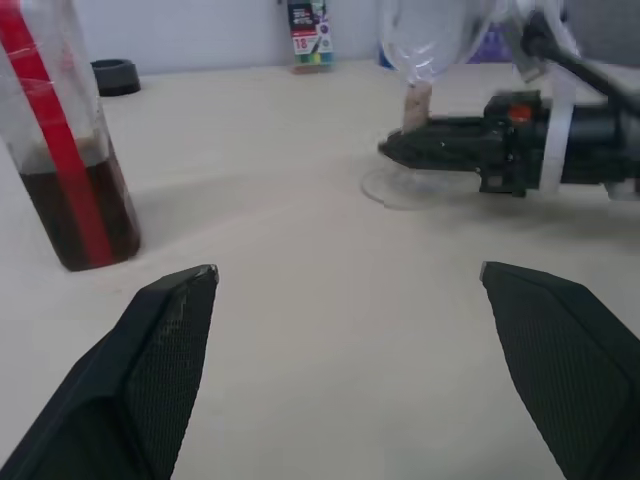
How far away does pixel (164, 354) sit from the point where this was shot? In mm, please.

69

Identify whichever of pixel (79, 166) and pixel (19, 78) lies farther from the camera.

pixel (79, 166)

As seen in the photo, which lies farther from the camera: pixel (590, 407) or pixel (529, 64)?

pixel (529, 64)

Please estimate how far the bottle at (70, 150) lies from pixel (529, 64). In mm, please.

243

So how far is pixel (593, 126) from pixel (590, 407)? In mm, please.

203

